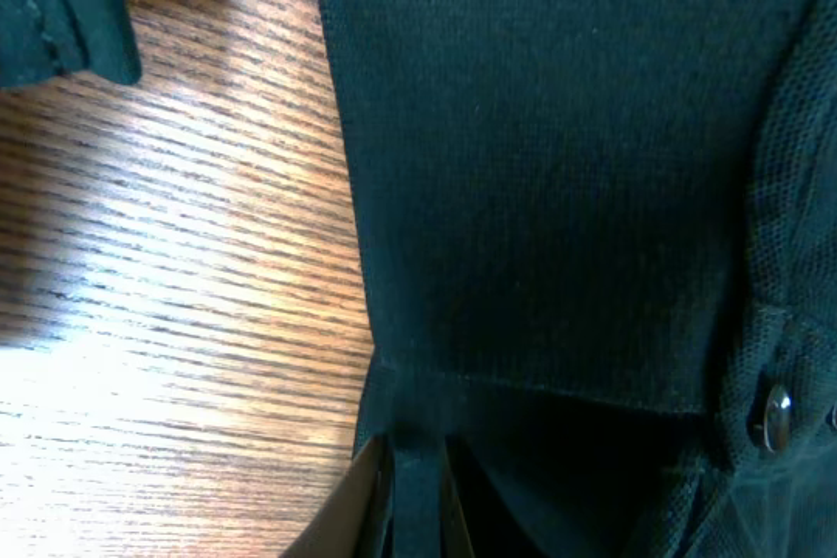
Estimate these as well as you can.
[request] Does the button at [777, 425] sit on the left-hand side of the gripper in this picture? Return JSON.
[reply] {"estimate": false}
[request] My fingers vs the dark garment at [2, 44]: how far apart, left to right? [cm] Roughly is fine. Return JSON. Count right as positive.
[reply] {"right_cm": -4}
